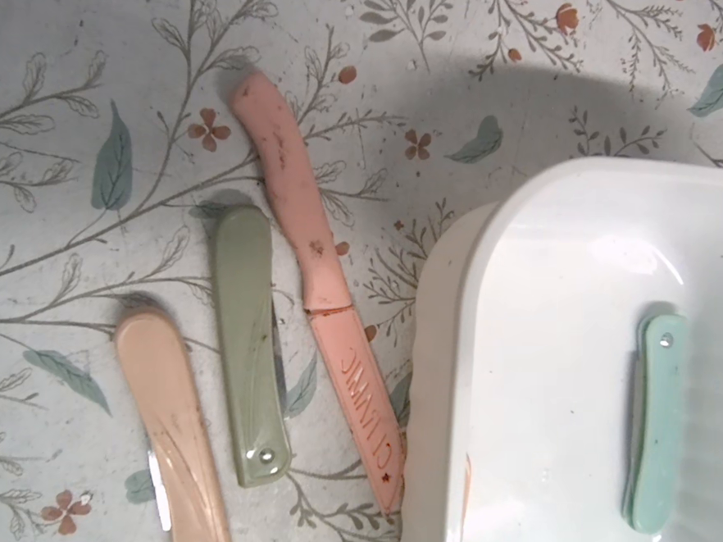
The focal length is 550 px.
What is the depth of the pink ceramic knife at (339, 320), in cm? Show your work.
True size ≈ 16.6 cm
Edge pixels: (249, 75), (401, 489)
Size in the image = √((401 − 249)² + (489 − 75)²) = 441 px
Distance from the camera = focal length × true size ÷ size in the image = 550 × 16.6 ÷ 441 = 20.7 cm
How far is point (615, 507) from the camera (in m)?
0.261
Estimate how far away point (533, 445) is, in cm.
24.8
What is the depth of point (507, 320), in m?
0.241
